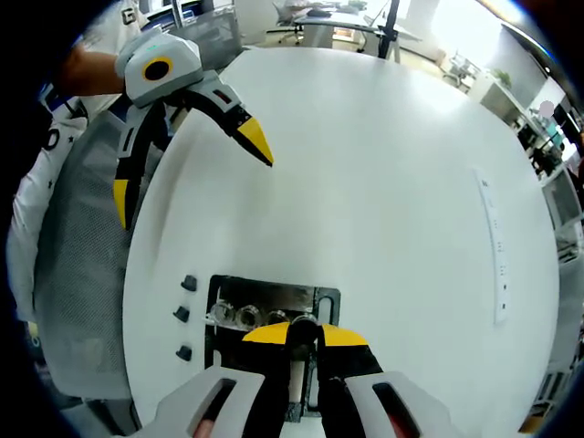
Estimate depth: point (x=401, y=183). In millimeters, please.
239
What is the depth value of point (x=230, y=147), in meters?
0.255
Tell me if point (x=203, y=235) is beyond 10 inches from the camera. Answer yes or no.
no
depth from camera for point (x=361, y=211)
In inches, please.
8.8
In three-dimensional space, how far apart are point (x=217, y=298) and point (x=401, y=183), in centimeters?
27.4
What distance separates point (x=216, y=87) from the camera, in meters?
0.142
